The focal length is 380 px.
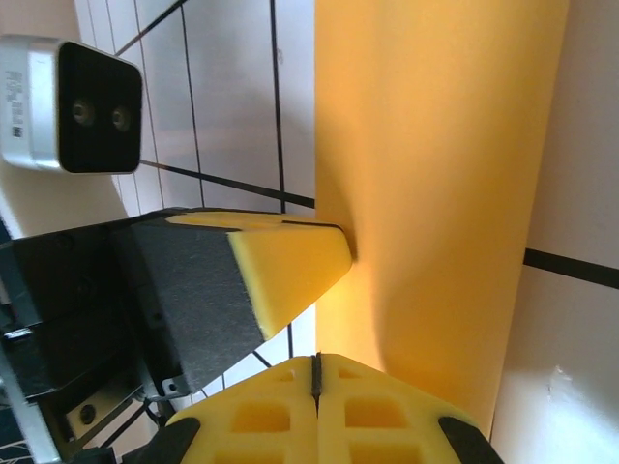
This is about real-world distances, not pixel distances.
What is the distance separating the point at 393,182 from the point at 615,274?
2.18 inches

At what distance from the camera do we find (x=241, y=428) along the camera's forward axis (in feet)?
0.23

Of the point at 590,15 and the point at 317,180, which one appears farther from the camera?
the point at 317,180

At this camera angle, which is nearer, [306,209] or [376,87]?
[376,87]

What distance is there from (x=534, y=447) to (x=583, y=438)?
0.044 feet

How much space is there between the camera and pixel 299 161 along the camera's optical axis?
0.500 feet

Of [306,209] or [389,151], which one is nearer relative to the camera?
[389,151]

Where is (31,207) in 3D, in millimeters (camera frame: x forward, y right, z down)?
(130, -95, -10)

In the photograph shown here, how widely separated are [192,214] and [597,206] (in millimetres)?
124

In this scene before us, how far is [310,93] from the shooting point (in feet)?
0.45

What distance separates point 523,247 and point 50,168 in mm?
138

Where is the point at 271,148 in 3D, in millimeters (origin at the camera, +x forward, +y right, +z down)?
(168, -17, -38)

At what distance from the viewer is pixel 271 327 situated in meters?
0.11

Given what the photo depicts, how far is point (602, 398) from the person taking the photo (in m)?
0.08

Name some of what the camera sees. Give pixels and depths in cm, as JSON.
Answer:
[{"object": "sheet", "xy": [445, 164], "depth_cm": 9.4}]

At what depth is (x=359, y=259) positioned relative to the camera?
0.426 ft

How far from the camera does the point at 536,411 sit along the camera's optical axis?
0.09 metres

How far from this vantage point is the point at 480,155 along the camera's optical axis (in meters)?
0.09
